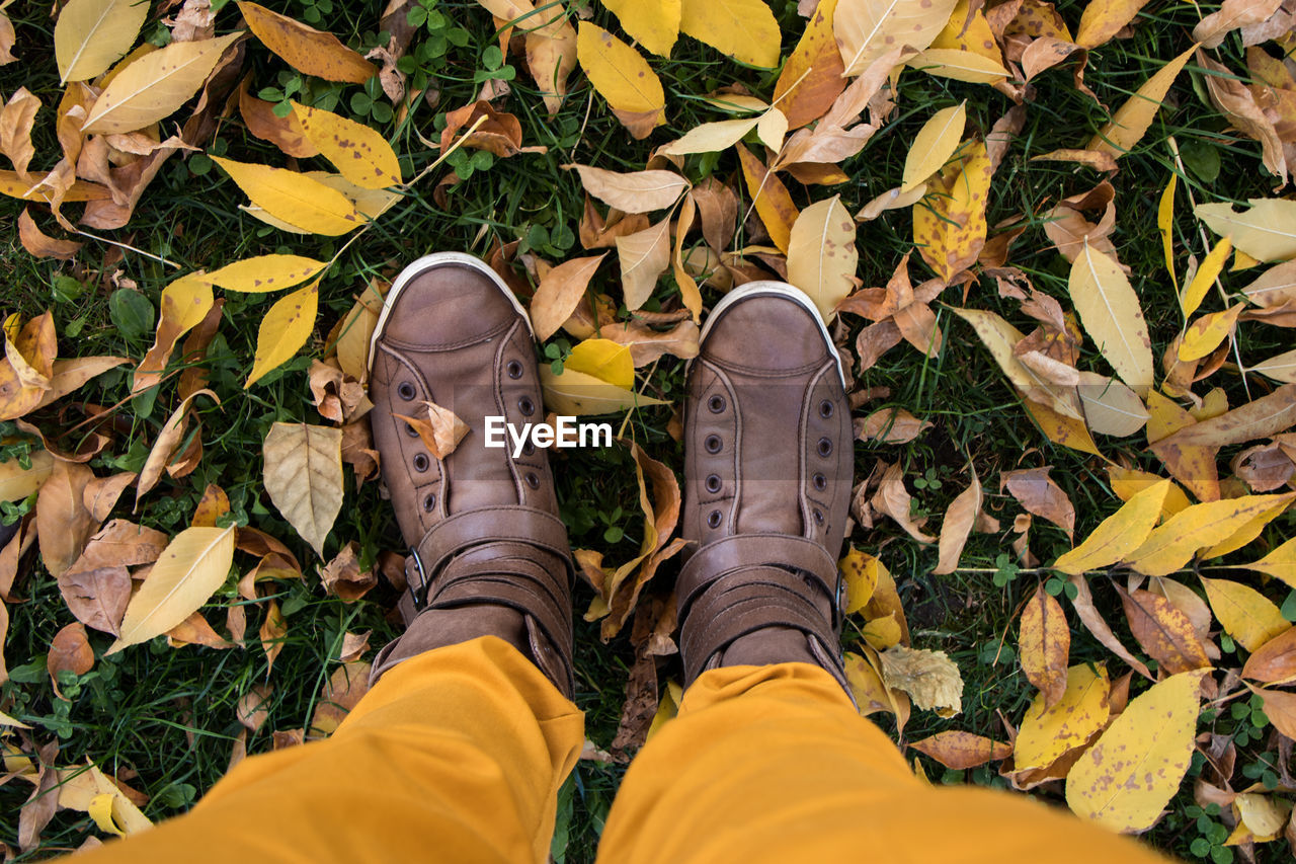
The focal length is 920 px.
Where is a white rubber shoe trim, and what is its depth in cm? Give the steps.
Location: (433, 264)
Edge pixels: (383, 303), (498, 273)
Size in the image = sqrt((498 - 383)^2 + (303 - 273)^2) = 119 px
True size ≈ 7.4 cm
Depth = focal length * true size / size in the image = 920 * 7.4 / 119 = 57.2 cm
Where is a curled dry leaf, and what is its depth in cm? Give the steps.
Location: (305, 477)
Edge pixels: (295, 423), (322, 557)
Size in the image = sqrt((322 - 295)^2 + (557 - 423)^2) = 137 px
True size ≈ 8.2 cm
Depth = focal length * true size / size in the image = 920 * 8.2 / 137 = 55.1 cm
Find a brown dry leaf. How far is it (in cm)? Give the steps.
Location: (1045, 646)
Edge pixels: (1040, 585), (1050, 707)
Size in the image = sqrt((1050 - 1040)^2 + (707 - 585)^2) = 122 px
True size ≈ 7.8 cm
Depth = focal length * true size / size in the image = 920 * 7.8 / 122 = 58.8 cm
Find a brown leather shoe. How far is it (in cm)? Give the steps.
Location: (475, 486)
Edge pixels: (431, 257), (564, 693)
Size in the image = sqrt((564 - 431)^2 + (693 - 257)^2) = 456 px
True size ≈ 28.7 cm
Depth = focal length * true size / size in the image = 920 * 28.7 / 456 = 57.9 cm
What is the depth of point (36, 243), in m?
0.558
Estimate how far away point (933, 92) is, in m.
0.561
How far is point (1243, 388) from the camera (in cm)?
58.9
